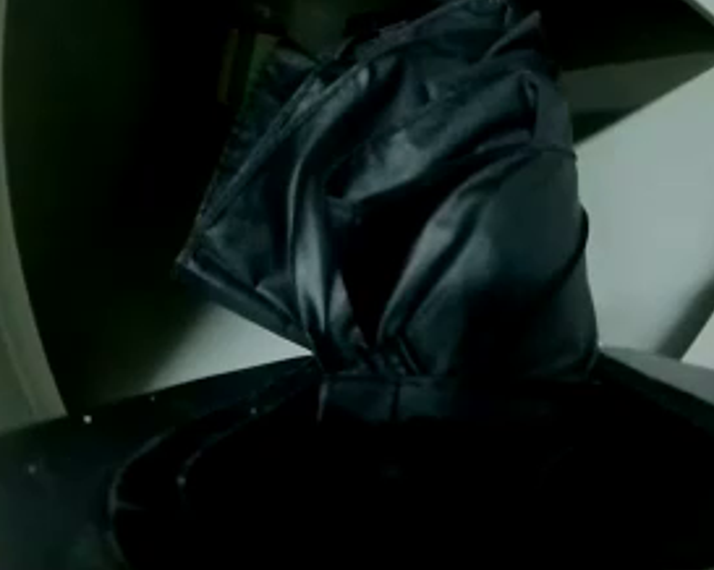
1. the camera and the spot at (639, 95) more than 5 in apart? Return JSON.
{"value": true}
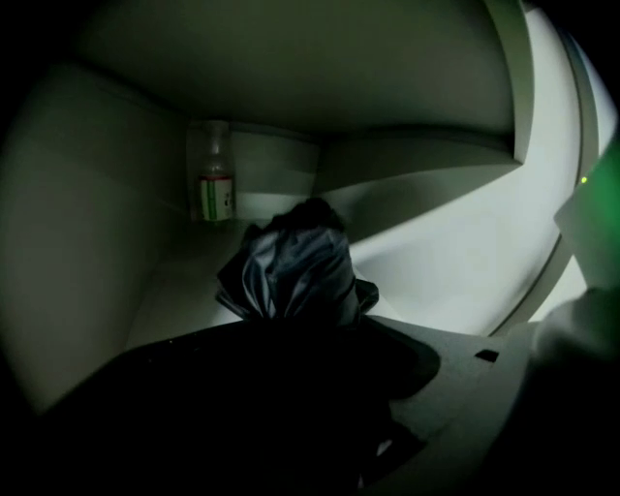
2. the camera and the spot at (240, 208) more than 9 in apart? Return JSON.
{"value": true}
